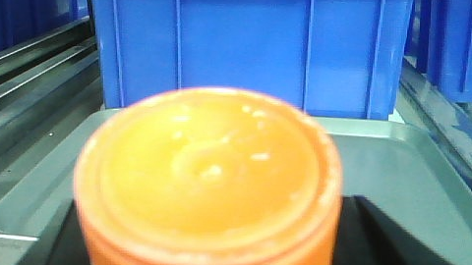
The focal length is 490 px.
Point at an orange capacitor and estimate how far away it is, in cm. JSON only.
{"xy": [207, 173], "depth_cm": 8.3}
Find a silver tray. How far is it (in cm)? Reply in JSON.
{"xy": [424, 184], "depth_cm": 42.6}
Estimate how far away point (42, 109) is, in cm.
57.1
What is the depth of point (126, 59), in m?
0.547
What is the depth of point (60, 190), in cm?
41.4
